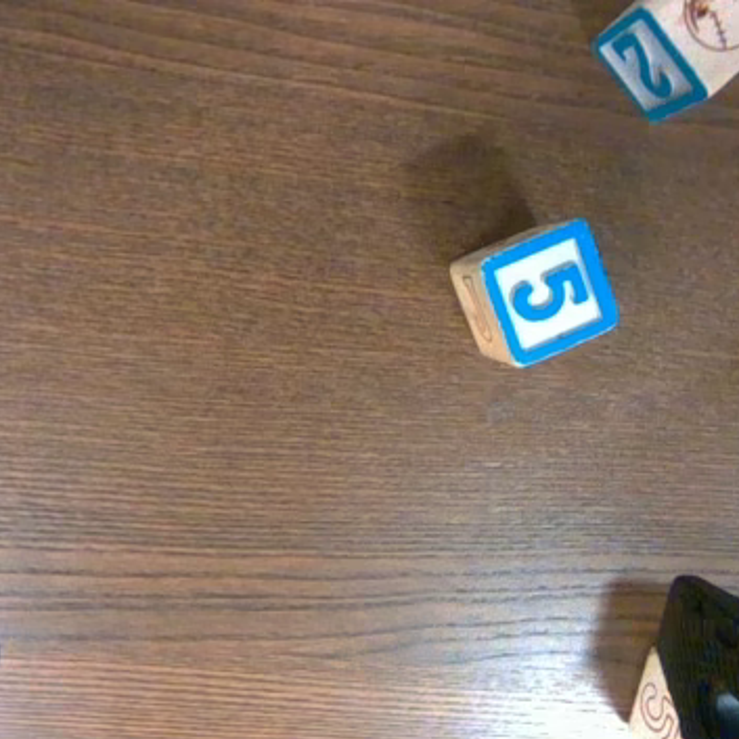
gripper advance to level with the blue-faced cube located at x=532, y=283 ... 9.6cm
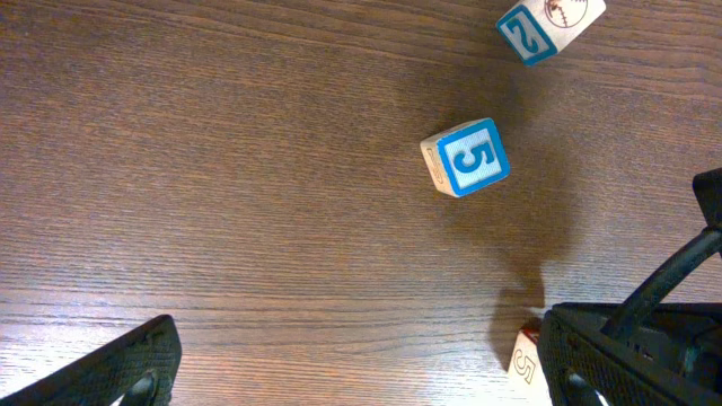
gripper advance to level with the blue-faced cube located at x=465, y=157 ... 9.6cm
